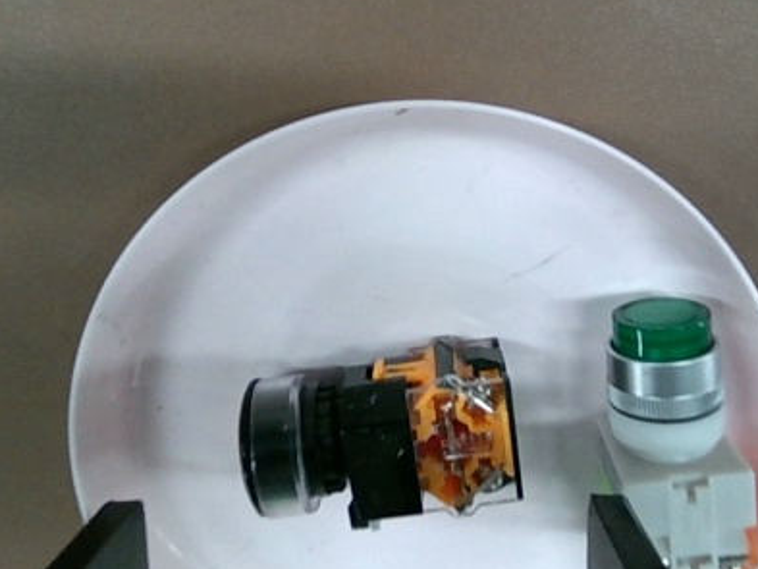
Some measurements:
the white plate seen at (280,224) above/below tool axis (wrist cam):
up: 0.061 m
the orange switch seen at (396,448) left/right from fingers:
right: 0.005 m
approach-axis distance from the jaw tips to the orange switch seen at (396,448):
0.014 m
forward reach from the fingertips to the white plate seen at (280,224):
0.036 m
left or right from the fingertips to the white plate seen at (280,224):
left
